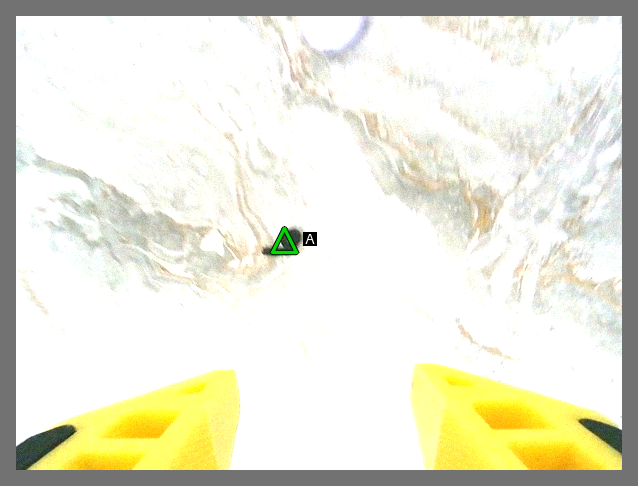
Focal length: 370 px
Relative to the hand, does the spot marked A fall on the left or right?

left

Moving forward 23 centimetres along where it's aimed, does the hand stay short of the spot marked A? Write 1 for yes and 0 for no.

0

